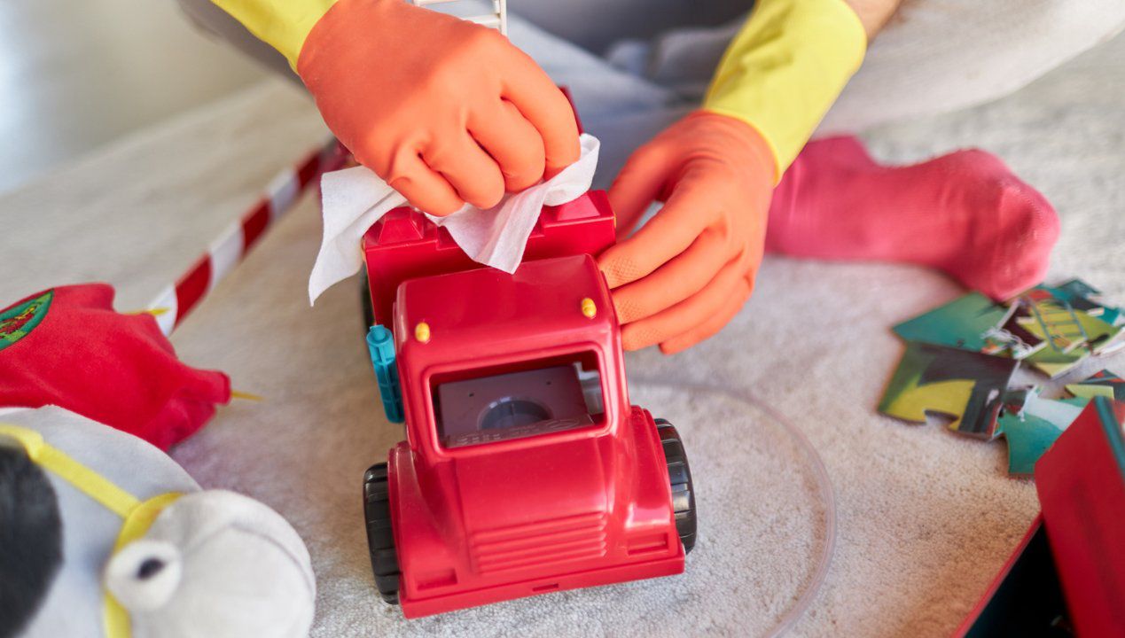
Q: Of the pink sock and the red toy truck, which is a longer way from the camera?
A: pink sock
Q: How far away from the viewer does the blue plastic lever sit? Answer in cm. Just the number.
A: 75.4
Q: How far from the camera would you say the white cleaning wipe is? Answer in cm. Just the number.
A: 75.5
Q: How big is the blue plastic lever along its longest side? Answer in cm. Just the number.
A: 5.2
